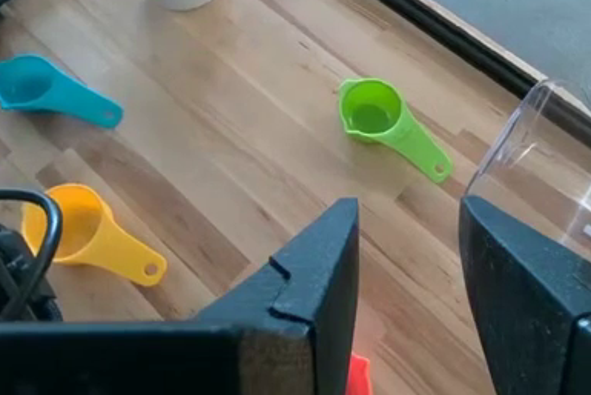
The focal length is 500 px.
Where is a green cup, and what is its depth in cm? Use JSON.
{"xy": [376, 116], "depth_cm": 53.7}
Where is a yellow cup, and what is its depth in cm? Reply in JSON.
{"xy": [97, 245], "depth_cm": 43.7}
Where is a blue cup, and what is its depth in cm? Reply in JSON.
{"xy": [36, 86], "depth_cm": 52.9}
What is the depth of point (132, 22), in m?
0.59
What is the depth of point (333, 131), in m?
0.54
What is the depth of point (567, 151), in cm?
52.8
